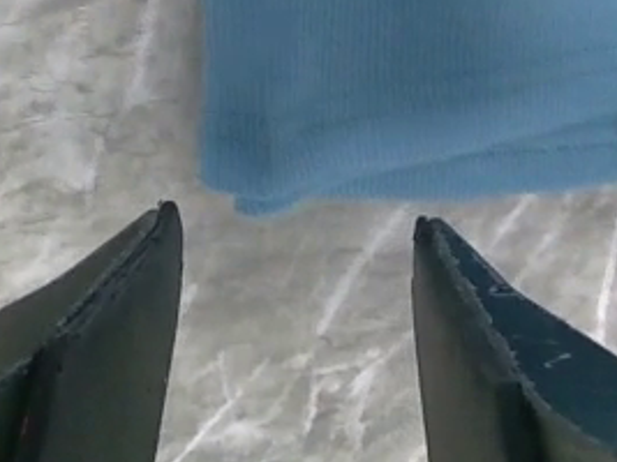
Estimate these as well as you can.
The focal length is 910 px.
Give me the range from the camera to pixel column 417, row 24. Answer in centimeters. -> Roughly 16.9 cm
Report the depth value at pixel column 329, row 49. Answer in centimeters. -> Roughly 16.6 cm
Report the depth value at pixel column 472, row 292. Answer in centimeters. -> Roughly 10.9 cm
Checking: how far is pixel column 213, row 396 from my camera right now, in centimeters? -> Roughly 23.1 cm
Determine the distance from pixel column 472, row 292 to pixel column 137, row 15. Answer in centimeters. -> Roughly 8.7 cm
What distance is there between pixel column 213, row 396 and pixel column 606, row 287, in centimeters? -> Roughly 10.8 cm
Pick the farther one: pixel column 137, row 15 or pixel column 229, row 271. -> Pixel column 229, row 271
